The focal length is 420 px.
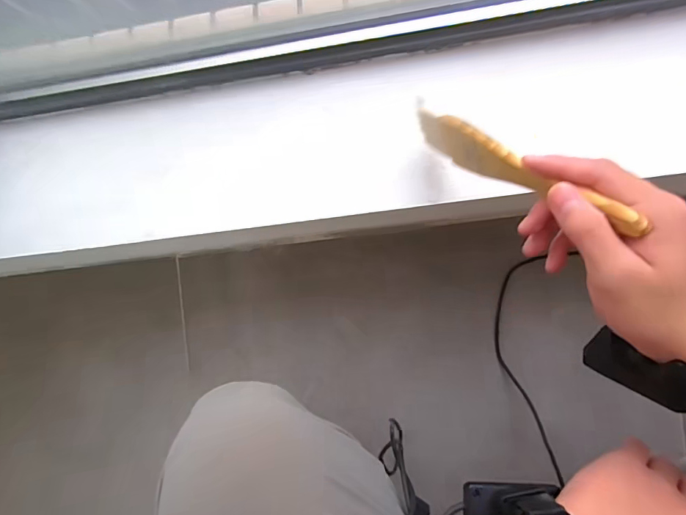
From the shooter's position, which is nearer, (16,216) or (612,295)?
(612,295)

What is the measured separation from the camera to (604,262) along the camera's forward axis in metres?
0.221

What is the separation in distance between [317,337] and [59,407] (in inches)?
24.42

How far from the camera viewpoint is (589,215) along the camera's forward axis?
224mm

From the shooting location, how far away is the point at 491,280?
25.32 inches

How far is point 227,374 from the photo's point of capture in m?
0.708

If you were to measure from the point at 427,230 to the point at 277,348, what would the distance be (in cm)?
30.9

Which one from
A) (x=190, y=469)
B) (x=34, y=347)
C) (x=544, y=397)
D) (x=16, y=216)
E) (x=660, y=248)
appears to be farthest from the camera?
(x=34, y=347)

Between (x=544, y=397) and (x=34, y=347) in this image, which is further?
(x=34, y=347)

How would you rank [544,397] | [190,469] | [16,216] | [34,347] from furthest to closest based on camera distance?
[34,347] > [544,397] > [16,216] > [190,469]

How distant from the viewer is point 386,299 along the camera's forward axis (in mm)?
665

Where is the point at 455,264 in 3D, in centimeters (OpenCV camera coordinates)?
(18.1, 1.1, 65.5)

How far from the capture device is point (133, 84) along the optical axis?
55.7cm

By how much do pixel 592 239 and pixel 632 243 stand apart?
0.070 feet

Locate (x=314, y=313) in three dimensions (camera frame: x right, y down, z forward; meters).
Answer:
(-0.044, 0.091, 0.682)

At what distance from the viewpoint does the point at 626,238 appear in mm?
221

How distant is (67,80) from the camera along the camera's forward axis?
50.0 cm

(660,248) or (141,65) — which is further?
(141,65)

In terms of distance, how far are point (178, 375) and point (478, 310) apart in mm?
504

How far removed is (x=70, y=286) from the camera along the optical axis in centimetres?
79.0

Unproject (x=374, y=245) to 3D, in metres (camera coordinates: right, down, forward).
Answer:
(0.051, -0.019, 0.656)

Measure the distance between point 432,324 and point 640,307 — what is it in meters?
0.453

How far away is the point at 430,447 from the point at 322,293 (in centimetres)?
28.9
